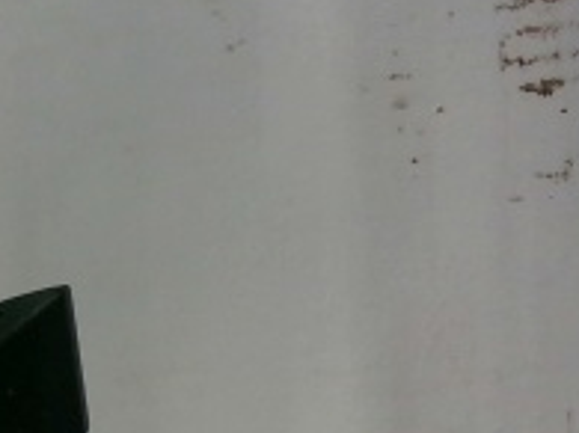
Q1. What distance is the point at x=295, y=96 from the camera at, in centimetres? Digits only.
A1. 25.3

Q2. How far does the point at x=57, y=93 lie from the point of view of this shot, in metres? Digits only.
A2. 0.263

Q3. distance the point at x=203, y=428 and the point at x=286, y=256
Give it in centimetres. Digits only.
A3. 7.5

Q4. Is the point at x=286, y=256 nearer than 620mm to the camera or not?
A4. Yes

